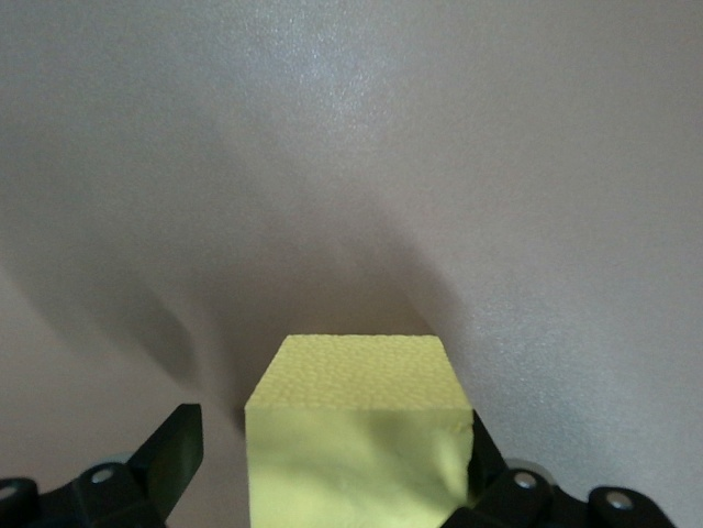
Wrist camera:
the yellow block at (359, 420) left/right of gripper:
Right
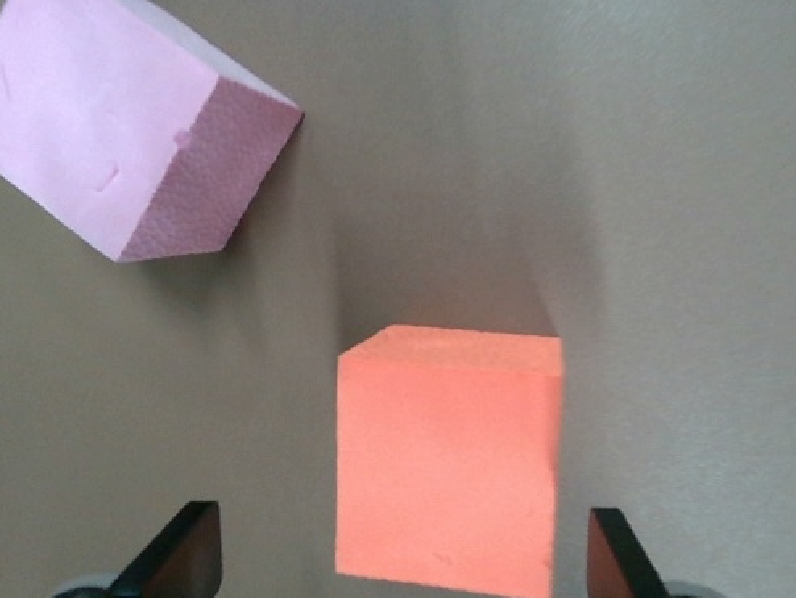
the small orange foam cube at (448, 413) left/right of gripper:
Right
